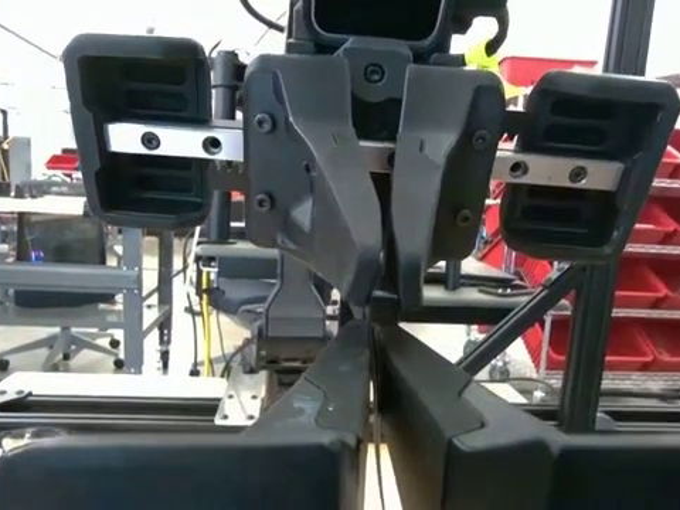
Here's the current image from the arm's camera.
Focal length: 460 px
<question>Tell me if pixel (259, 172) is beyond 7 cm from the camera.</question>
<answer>yes</answer>
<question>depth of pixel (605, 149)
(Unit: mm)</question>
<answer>154 mm</answer>
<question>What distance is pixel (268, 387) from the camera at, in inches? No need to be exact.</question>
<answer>22 in</answer>
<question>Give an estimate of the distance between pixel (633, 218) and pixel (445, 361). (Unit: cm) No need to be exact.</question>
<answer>11 cm</answer>
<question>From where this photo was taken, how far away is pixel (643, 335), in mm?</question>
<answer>2212 mm</answer>
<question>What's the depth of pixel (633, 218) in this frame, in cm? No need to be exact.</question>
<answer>15 cm</answer>
